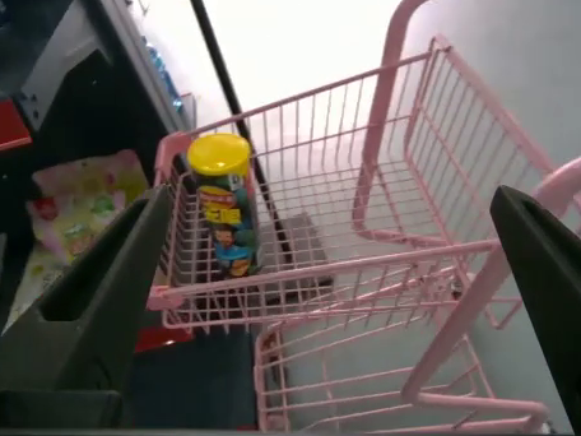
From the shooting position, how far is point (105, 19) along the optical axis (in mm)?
620

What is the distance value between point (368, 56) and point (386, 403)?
1.799 m

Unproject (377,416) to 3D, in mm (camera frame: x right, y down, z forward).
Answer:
(199, 452, 956)

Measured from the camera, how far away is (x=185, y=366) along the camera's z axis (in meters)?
1.063

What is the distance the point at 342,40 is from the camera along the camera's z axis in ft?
7.719

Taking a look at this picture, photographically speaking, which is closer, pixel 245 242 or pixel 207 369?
pixel 245 242

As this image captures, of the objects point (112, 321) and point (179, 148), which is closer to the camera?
point (112, 321)

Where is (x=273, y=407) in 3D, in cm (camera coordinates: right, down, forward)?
(-3.9, 43.3, 96.3)

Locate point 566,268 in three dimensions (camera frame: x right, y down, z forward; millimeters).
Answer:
(58, 11, 88)

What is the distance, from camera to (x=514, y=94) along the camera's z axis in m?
1.787

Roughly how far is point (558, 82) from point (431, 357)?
1757 mm

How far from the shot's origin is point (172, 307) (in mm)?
474

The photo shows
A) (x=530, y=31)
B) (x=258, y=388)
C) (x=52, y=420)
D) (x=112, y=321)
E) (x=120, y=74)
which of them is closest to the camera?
(x=52, y=420)

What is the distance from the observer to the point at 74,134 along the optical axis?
2.466 ft

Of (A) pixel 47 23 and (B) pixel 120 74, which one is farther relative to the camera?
(B) pixel 120 74

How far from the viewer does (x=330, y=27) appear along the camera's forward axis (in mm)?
2459

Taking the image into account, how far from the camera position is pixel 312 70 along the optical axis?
2.219m

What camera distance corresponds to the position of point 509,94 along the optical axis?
1.790 metres

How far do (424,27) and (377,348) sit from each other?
1926 mm

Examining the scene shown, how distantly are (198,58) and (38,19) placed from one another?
195.0 cm

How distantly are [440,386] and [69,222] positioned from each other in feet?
2.735

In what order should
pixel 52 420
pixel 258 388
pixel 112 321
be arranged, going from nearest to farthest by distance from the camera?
pixel 52 420 → pixel 112 321 → pixel 258 388

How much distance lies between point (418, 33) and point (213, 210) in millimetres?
2174
